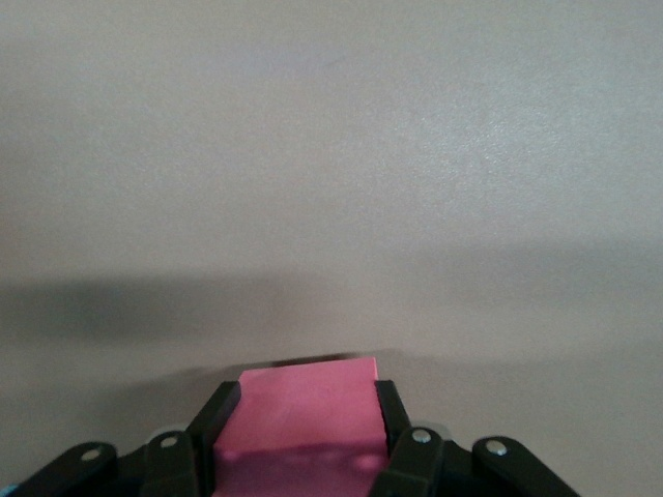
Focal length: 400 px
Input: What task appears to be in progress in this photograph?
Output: Gripping a pink object
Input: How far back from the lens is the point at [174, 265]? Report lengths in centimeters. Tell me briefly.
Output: Close to 19.1 cm.
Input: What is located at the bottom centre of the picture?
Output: A pink block-like object
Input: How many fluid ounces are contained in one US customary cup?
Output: Eight fluid ounces
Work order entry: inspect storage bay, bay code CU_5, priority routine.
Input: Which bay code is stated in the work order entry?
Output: The bay code stated in the work order is CU_5.
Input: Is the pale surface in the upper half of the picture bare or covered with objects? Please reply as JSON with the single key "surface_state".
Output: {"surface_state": "bare"}
